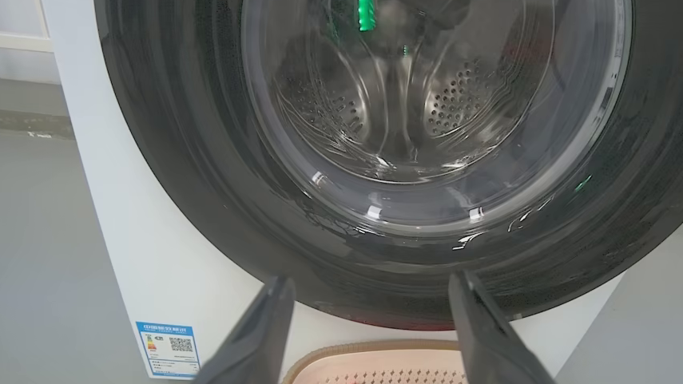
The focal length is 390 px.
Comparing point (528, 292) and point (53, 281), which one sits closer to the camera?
point (528, 292)

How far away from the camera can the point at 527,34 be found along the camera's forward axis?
1.013 feet

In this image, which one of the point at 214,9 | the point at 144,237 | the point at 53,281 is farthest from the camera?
the point at 53,281

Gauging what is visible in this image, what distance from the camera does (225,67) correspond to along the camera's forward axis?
0.311m

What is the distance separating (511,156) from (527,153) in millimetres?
15

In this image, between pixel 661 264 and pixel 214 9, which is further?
pixel 661 264

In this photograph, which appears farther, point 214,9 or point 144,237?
point 144,237

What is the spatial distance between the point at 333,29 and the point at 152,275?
30.8cm

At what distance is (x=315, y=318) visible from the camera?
454mm

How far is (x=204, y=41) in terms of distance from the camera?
0.970 ft

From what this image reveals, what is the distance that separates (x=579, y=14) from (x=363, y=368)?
42.6cm

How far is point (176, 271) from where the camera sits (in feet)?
1.374

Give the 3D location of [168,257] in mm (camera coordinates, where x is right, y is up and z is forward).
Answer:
(-173, -67, 410)

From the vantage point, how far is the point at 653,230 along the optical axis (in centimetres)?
29.9

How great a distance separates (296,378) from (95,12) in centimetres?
37.0

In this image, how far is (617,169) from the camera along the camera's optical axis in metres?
0.312

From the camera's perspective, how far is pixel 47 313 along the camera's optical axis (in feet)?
2.011

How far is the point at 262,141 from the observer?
34.6 centimetres

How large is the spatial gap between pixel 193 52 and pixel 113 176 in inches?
5.72

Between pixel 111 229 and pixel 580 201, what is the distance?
440 millimetres

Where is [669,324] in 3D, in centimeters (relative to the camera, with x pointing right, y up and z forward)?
(65.5, -26.5, 68.8)

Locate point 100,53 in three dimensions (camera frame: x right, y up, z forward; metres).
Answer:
(-0.177, 0.101, 0.308)

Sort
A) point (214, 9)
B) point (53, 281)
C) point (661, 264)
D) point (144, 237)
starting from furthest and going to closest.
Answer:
1. point (661, 264)
2. point (53, 281)
3. point (144, 237)
4. point (214, 9)
